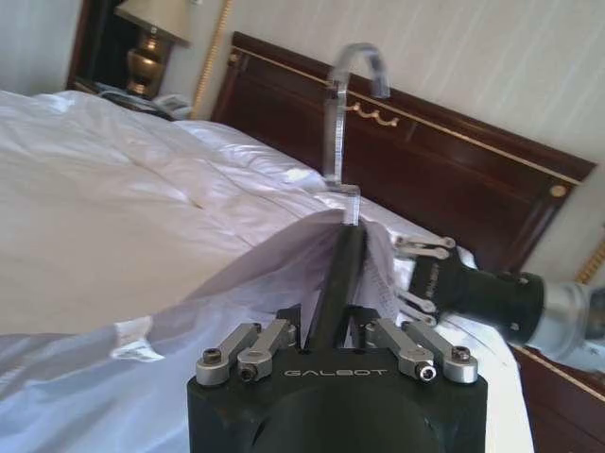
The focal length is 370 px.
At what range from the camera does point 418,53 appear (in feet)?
5.816

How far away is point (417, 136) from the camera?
175.6 centimetres

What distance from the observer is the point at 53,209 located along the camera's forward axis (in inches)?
27.12

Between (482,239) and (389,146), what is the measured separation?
2.006ft

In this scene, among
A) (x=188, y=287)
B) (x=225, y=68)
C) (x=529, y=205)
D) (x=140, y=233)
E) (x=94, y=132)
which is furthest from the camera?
(x=225, y=68)

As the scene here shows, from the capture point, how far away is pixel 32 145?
95.7cm

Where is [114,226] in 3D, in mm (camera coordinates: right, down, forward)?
(-372, -9, 728)

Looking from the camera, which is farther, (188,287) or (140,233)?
(140,233)

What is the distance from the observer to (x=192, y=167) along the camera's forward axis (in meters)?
1.137

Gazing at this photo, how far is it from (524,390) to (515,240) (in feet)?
2.153

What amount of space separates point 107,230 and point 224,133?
134.4 centimetres

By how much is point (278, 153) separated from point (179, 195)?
1.062 metres

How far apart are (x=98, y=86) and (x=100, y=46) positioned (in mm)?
1320

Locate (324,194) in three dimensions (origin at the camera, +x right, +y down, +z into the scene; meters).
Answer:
(0.088, -0.158, 1.612)

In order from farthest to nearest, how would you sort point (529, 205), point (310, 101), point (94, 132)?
point (310, 101) → point (529, 205) → point (94, 132)

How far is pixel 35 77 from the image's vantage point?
119.05 inches

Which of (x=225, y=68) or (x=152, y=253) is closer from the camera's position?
(x=152, y=253)

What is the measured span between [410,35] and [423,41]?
73 millimetres

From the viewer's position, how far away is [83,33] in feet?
10.115

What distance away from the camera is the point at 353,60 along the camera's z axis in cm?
199.3

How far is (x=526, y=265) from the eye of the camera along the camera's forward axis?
1.581 meters

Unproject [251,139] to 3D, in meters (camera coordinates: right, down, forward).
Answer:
(-0.296, -0.522, 2.102)

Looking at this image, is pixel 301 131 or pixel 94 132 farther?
pixel 301 131
